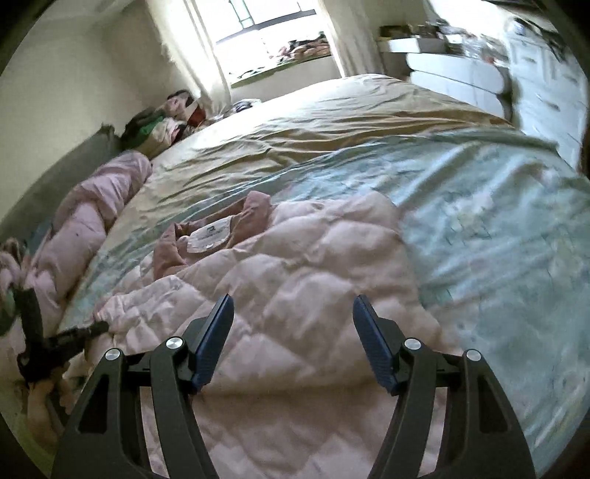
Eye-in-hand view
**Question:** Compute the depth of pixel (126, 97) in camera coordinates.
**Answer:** 173.5 cm

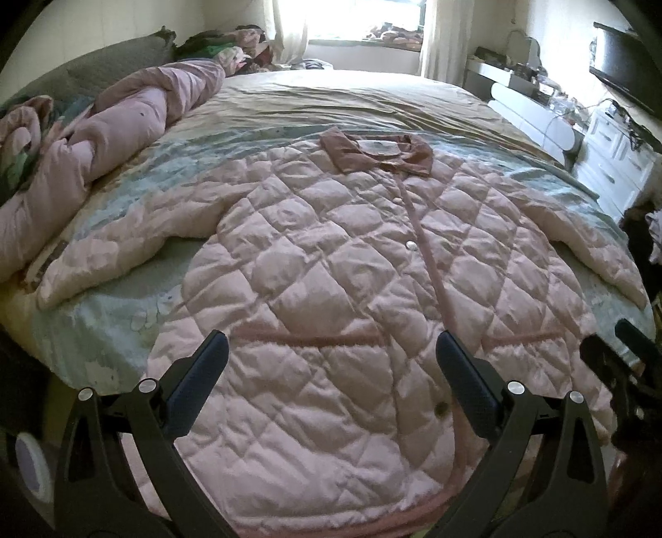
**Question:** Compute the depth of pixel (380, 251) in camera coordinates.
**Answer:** 29.7 cm

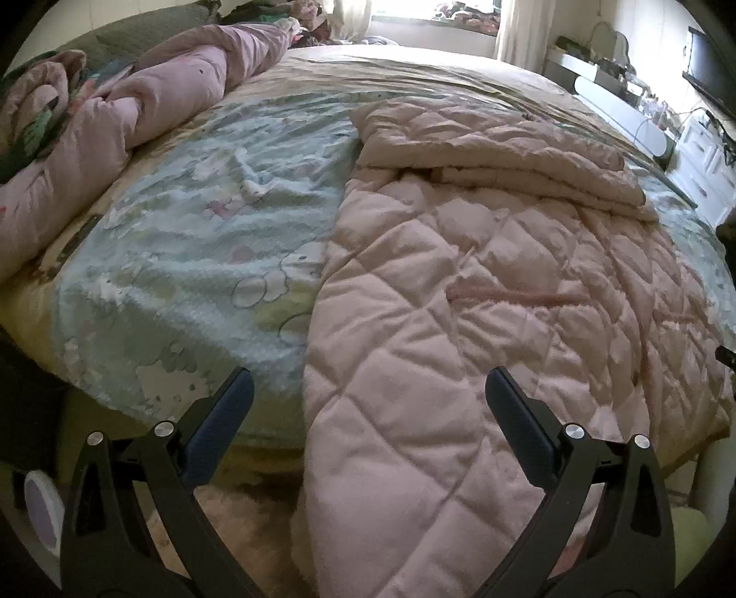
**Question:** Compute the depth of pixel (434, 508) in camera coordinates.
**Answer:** 8.7 cm

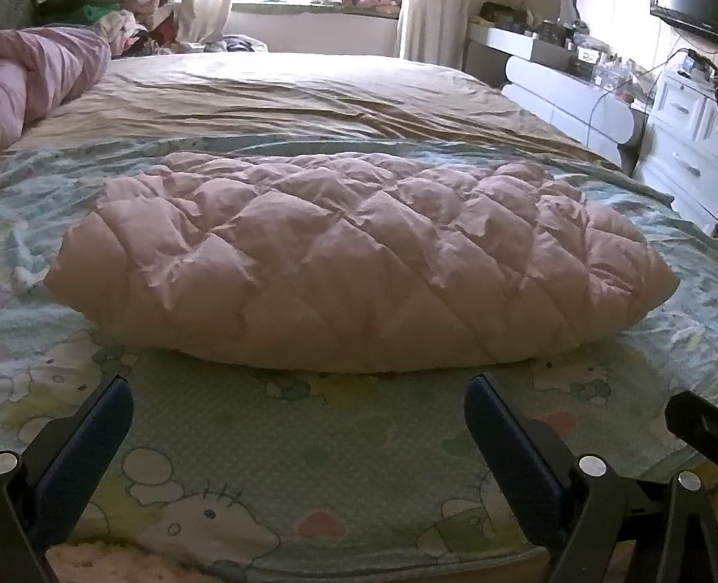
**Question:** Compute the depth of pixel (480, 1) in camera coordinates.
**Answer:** 243.7 cm

